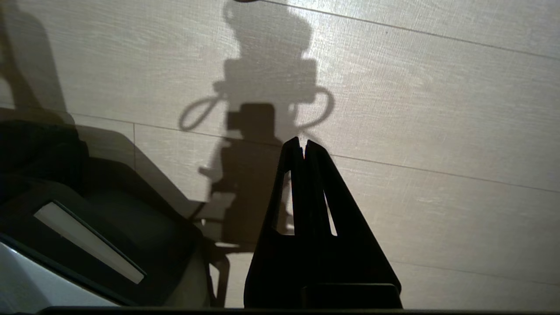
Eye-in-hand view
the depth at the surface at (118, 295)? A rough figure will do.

26 cm

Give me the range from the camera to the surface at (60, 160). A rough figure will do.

38 cm

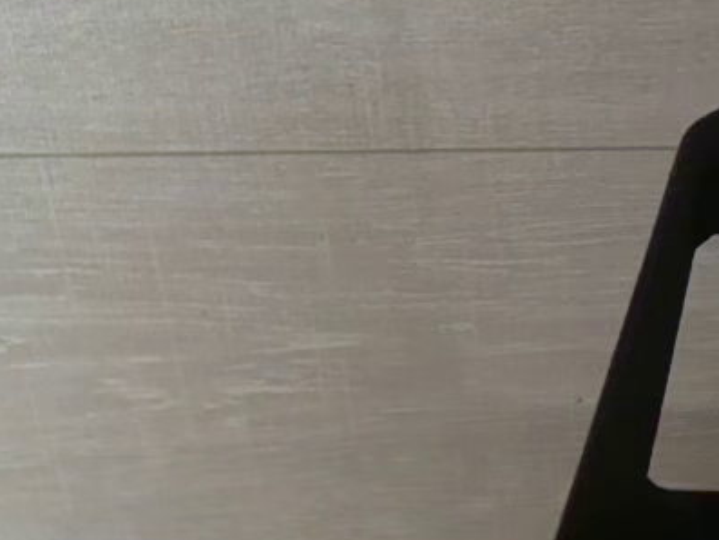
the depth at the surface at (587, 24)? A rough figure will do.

43 cm

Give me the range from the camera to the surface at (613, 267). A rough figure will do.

47 cm

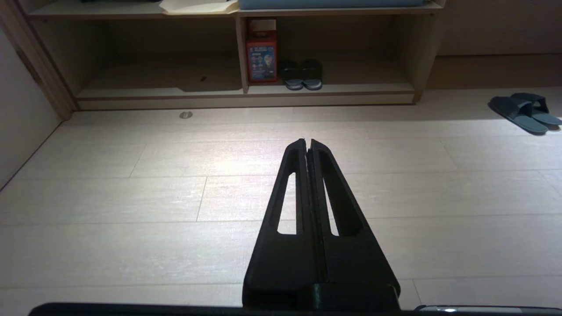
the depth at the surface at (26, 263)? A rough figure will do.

80 cm

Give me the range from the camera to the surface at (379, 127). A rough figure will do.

124 cm

